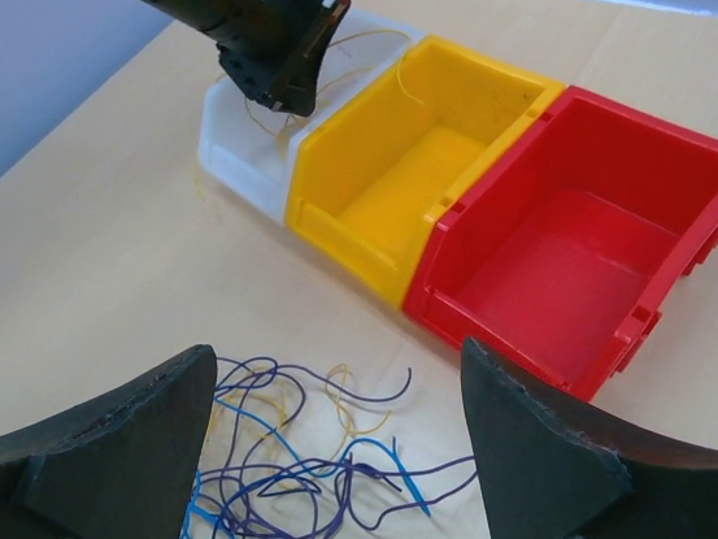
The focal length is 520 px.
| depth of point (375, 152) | 41 cm. |
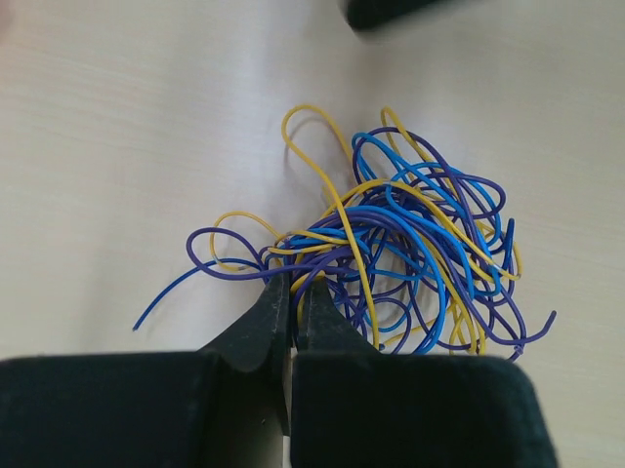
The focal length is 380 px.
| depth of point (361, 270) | 13 cm. |
